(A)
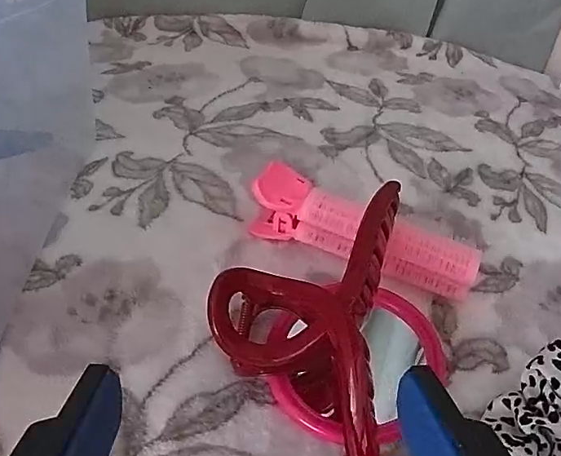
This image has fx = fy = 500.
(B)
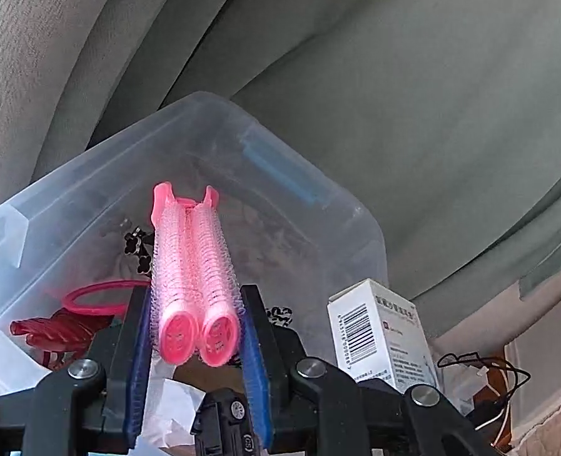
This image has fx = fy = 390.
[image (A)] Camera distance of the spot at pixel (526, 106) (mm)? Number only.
390
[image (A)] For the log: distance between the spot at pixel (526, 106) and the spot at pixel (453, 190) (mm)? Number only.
159
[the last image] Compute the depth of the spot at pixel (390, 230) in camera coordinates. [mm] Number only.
468
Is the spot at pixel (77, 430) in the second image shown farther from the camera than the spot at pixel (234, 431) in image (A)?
No
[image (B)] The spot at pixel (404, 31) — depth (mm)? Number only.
332
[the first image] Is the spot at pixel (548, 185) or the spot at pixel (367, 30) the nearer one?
spot at pixel (548, 185)
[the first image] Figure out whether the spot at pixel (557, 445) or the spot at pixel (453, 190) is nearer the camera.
spot at pixel (557, 445)
